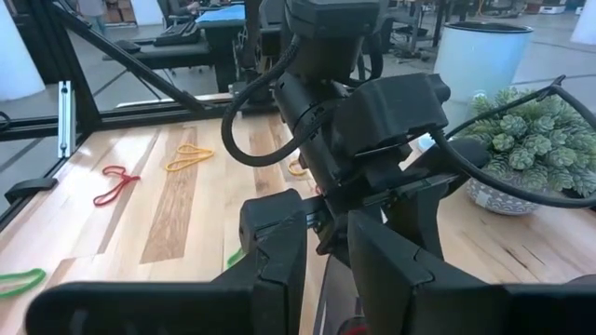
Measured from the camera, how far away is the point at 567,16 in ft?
14.90

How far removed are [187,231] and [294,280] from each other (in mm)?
329

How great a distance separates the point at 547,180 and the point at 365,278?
12.61 inches

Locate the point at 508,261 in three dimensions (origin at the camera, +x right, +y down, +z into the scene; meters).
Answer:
(0.216, 0.094, 0.309)

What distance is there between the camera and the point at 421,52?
4.54 meters

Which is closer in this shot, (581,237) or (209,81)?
(581,237)

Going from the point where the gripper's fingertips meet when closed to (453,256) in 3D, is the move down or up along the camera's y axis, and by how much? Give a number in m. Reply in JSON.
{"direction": "down", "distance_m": 0.073}

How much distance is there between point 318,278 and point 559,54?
5.06m

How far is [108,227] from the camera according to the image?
375mm

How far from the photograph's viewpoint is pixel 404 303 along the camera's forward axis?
0.06 metres

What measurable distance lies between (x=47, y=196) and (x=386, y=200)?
485mm

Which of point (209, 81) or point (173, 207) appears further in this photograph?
point (209, 81)

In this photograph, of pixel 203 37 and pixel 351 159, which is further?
pixel 203 37

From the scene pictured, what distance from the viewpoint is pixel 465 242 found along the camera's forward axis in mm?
332

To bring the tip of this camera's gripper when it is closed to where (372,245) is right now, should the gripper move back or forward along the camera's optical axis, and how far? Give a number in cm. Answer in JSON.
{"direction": "back", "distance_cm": 3.0}

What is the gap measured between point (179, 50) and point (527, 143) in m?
1.07

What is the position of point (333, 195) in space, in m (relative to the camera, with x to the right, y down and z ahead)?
(0.022, 0.017, 0.191)

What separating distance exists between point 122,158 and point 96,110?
0.577 ft

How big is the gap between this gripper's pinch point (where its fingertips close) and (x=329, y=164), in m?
0.09

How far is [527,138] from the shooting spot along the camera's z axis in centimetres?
31.1

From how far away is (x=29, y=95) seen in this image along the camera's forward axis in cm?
332.7

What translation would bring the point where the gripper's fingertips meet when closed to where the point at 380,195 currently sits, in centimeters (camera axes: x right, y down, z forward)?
(4.2, -0.1, 8.7)

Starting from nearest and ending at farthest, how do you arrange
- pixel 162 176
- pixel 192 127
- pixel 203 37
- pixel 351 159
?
pixel 351 159 → pixel 162 176 → pixel 192 127 → pixel 203 37

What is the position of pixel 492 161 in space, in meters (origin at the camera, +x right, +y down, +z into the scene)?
(0.207, -0.008, 0.323)

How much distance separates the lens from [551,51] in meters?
3.96

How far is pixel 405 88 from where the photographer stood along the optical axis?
0.17m

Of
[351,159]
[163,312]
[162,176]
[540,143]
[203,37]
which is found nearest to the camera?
[163,312]
